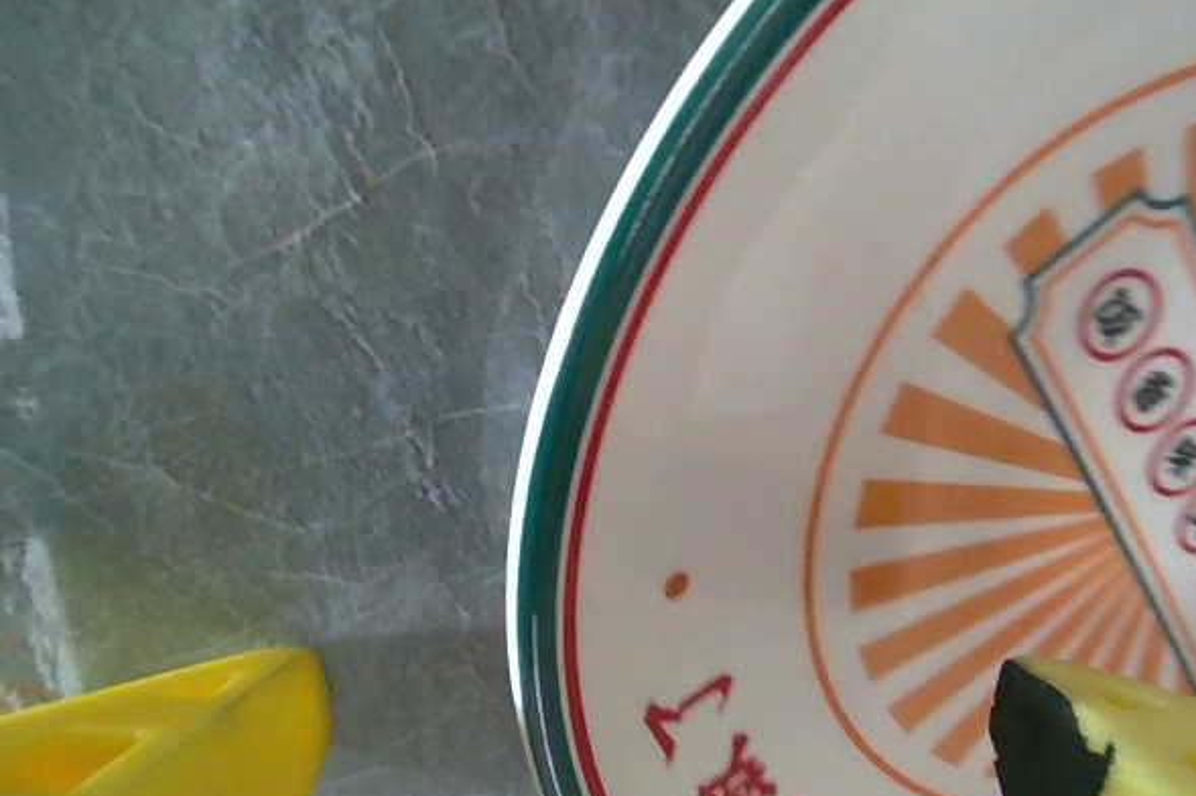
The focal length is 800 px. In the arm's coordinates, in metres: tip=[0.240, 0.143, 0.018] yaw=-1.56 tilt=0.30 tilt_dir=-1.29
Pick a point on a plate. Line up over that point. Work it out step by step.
Plate: pixel (918, 394)
Where the gripper would land: (650, 701)
Gap right in the image: about 0.033 m
Gap up in the image: about 0.034 m
Image right, in the arm's axes = (cos(yaw), sin(yaw)) = (cos(-1.56), sin(-1.56)) = (0.011, -1.000)
Image up, in the arm's axes = (-sin(yaw), cos(yaw)) = (1.000, 0.011)
Move = gap right * image right + gap up * image up = 0.033 * (0.011, -1.000) + 0.034 * (1.000, 0.011) = (0.034, -0.033) m
New position = tip + move = (0.240, 0.143) + (0.034, -0.033) = (0.274, 0.110) m
Length of the move = sqrt(0.034^2 + (-0.033)^2) = 0.047 m
Already lined up (within 0.02 m)? 0.047 >= 0.02, so no
